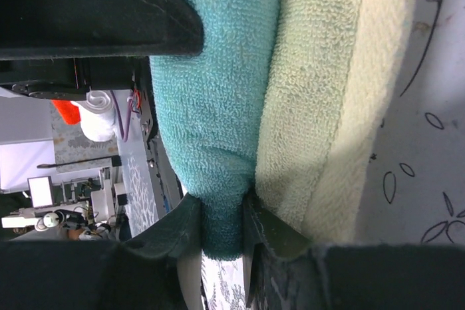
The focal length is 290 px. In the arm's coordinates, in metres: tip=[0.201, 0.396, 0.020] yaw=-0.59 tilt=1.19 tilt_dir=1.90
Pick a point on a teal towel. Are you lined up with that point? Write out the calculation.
Teal towel: at (207, 85)
Spot straight below the gripper: (256, 180)
Gap right in the image ≈ 0.023 m (measured in the arm's xy plane; from this camera angle, the point appears left of the landing spot)
Gap up in the image ≈ 0.052 m
Image right, in the arm's axes = (cos(yaw), sin(yaw)) = (cos(-0.59), sin(-0.59)) = (0.831, -0.556)
Image up, in the arm's axes = (-sin(yaw), cos(yaw)) = (0.556, 0.831)
Move = gap right × image right + gap up × image up = 0.023 × (0.831, -0.556) + 0.052 × (0.556, 0.831) = (0.048, 0.030) m
Goal = tip + move = (0.201, 0.396) + (0.048, 0.030) = (0.249, 0.426) m
Length of the move = √(0.048² + 0.030²) = 0.057 m
Lined up (within 0.02 m)? 0.057 ≥ 0.02, so no
